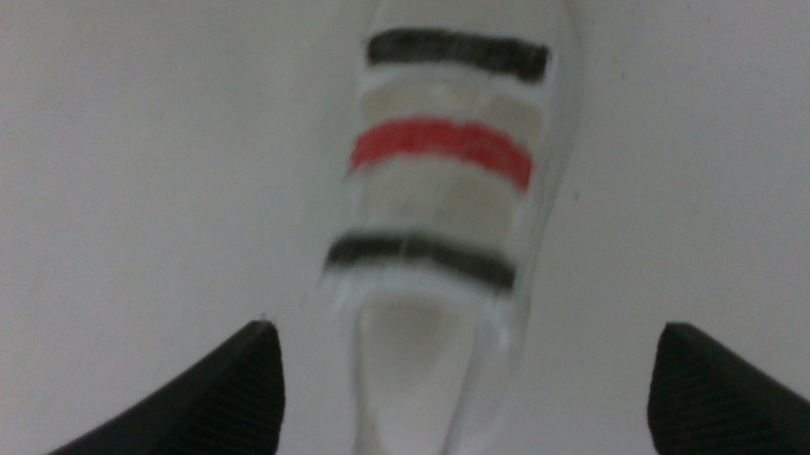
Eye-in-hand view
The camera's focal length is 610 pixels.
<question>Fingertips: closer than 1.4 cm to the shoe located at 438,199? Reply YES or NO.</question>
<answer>NO</answer>
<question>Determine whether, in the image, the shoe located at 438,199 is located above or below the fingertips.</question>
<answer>above</answer>
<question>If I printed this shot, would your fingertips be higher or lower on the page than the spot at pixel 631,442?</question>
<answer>higher</answer>
